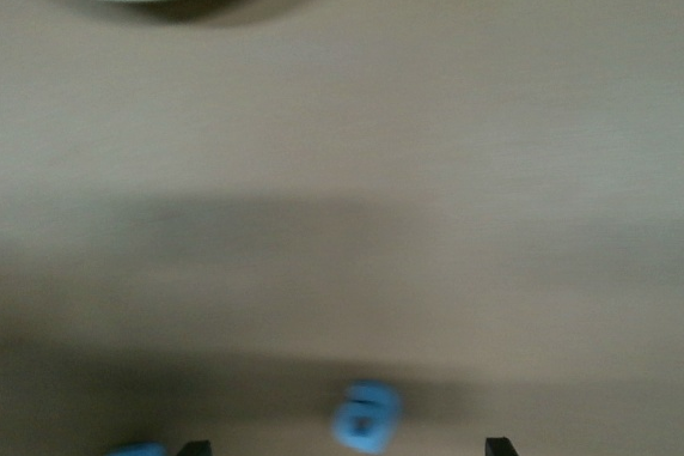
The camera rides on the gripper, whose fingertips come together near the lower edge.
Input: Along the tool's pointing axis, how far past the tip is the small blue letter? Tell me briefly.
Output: 6.0 cm in the pointing direction.
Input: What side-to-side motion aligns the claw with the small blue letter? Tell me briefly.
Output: Should be 0.4 cm right.
